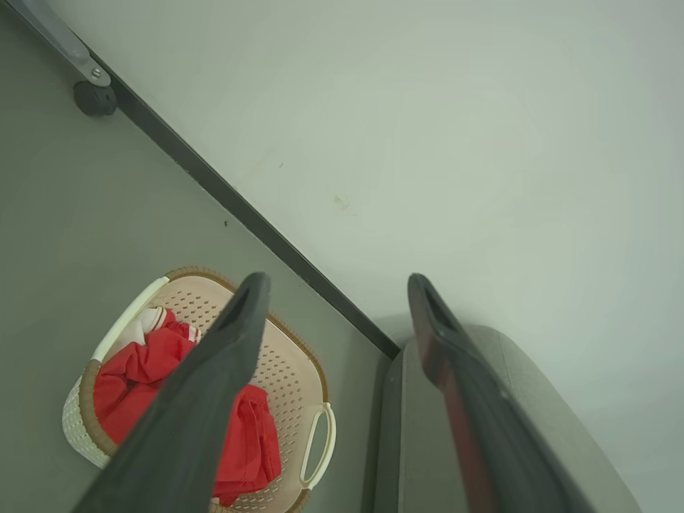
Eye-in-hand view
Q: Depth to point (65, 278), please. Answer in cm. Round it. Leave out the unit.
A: 42
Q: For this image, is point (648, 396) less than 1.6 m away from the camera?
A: yes
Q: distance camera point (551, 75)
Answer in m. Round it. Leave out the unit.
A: 0.49
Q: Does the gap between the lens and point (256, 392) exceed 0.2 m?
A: yes
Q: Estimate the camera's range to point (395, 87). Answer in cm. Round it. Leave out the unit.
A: 54
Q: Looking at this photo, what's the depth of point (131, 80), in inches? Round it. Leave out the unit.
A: 23
